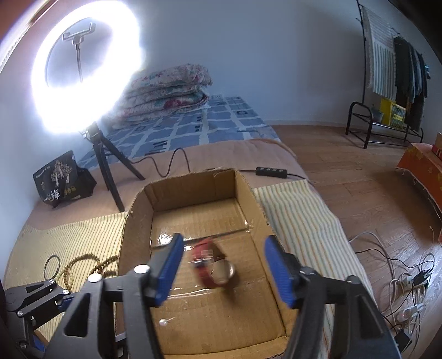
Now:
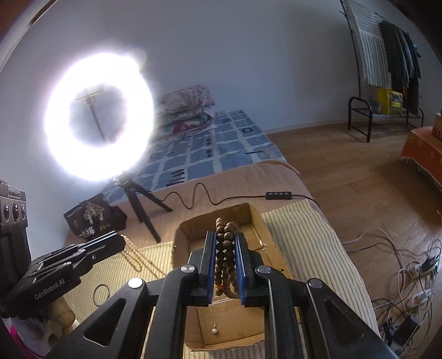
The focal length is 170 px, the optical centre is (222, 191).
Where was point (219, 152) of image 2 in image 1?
[208, 127]
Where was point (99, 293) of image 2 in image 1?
[51, 264]
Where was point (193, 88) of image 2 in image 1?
[192, 65]
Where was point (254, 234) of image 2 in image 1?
[237, 212]
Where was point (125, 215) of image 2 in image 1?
[94, 181]
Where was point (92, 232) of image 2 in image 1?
[57, 196]
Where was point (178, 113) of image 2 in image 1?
[172, 87]
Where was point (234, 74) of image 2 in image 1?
[238, 60]
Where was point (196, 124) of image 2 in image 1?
[189, 102]
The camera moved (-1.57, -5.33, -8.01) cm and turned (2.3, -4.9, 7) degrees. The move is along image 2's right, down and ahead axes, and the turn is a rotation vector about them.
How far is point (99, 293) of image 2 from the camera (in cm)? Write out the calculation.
Same point in image 1: (51, 264)
Lens distortion: too large to triangulate
Depth by eye ≈ 30.1 cm
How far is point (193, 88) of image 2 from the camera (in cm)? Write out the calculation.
Same point in image 1: (192, 65)
Lens distortion: too large to triangulate
Depth by eye ≈ 94.2 cm
